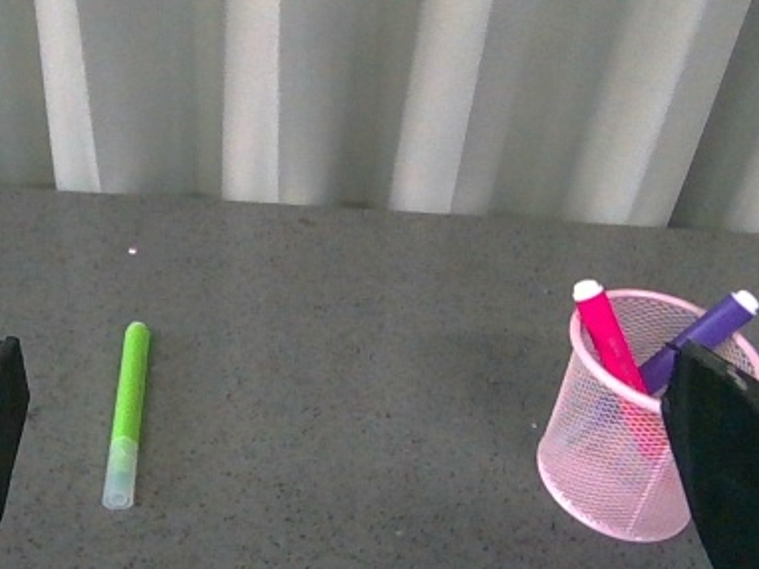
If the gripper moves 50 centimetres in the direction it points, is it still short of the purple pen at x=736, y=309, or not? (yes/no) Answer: no
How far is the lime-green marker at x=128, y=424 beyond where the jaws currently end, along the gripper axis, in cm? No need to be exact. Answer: around 25 centimetres
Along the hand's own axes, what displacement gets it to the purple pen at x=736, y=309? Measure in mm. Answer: right by 222 millimetres, down by 167 millimetres and forward by 231 millimetres
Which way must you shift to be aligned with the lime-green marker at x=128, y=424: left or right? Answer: left
